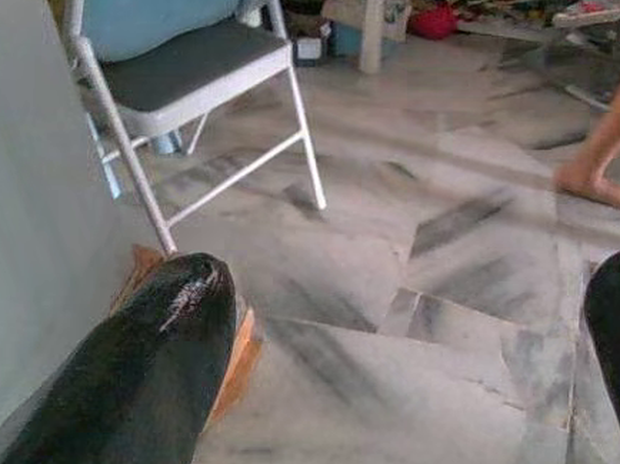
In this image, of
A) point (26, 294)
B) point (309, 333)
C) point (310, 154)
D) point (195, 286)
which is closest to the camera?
point (195, 286)

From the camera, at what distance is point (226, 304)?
9.6cm

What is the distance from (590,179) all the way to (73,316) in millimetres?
1140

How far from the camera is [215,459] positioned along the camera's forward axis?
2.858ft

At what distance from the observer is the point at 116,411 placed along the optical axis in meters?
0.06

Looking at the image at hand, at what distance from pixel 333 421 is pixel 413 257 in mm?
424

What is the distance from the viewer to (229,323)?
99mm

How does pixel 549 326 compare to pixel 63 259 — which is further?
pixel 549 326

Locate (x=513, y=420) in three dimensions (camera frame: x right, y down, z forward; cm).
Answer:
(33.4, 31.0, 90.9)

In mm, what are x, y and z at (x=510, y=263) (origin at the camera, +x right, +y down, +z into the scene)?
(424, 66, 1190)

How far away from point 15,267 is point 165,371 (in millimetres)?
588

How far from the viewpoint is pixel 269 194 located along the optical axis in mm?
1375

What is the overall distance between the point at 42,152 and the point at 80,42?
27.3 cm

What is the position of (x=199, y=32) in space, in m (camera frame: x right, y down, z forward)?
(-0.199, -0.363, 1.099)

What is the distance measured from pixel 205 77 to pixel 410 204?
0.58 metres

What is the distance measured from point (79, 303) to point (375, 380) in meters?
0.49

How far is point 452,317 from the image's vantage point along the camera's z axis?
1.08 meters

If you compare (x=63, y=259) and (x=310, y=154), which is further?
(x=310, y=154)

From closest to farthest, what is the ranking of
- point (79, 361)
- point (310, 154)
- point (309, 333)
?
1. point (79, 361)
2. point (309, 333)
3. point (310, 154)

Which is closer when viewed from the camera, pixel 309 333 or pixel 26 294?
pixel 26 294

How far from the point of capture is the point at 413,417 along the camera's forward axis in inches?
36.17

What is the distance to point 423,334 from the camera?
104.7 cm

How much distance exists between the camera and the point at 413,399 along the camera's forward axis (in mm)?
944
